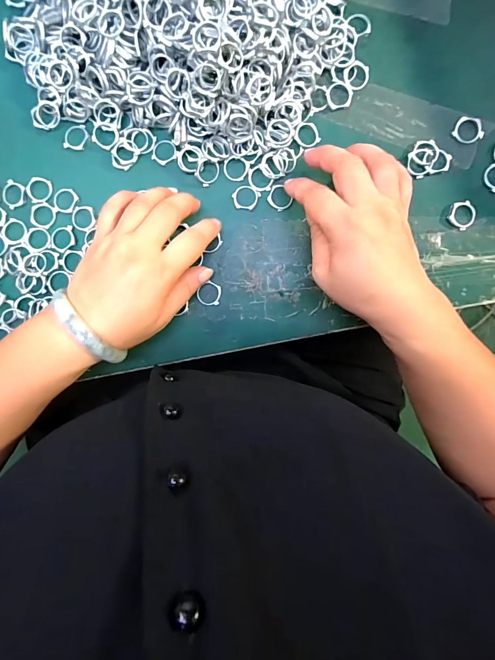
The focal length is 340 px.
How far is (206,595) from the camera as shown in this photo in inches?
5.62

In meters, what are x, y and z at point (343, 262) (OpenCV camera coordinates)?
(0.062, -0.047, 0.233)

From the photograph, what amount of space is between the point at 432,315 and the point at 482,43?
241 millimetres

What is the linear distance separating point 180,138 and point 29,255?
0.533 ft

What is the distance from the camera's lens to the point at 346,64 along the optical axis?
267mm

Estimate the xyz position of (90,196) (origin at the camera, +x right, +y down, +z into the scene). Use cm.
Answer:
(-13.9, -11.8, 27.4)

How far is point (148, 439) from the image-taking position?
189mm

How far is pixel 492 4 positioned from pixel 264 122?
0.213m

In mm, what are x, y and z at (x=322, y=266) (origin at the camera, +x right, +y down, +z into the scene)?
(53, -49, 252)

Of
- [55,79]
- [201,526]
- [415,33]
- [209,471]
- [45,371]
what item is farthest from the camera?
[415,33]

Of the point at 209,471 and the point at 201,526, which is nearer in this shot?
the point at 201,526

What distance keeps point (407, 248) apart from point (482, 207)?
4.53 inches

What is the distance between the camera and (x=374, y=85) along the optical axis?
276mm

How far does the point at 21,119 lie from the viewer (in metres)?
0.260

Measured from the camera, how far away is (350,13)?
26.5 cm

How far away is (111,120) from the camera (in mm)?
259

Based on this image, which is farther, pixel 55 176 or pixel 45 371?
pixel 55 176

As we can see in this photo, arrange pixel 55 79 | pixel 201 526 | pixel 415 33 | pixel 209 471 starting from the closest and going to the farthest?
pixel 201 526 < pixel 209 471 < pixel 55 79 < pixel 415 33

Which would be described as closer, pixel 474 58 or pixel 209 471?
pixel 209 471

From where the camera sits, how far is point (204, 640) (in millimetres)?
137

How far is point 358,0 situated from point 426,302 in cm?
25.9

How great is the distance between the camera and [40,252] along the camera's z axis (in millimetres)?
274

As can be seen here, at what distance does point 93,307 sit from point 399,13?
0.344 metres
